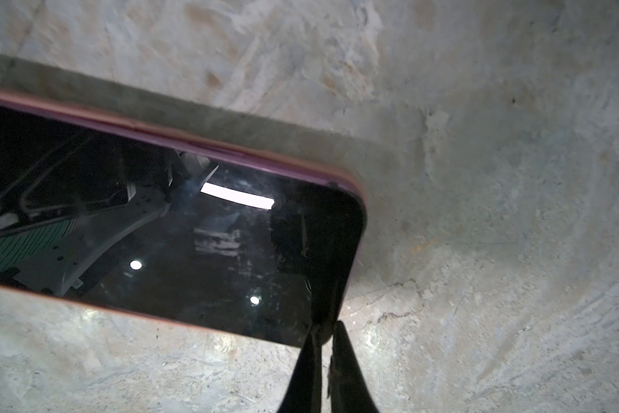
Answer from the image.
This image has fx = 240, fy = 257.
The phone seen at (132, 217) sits 8.2 cm from the gripper's fingertips.
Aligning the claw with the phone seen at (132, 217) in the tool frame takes 6.9 cm left and 4.3 cm up.
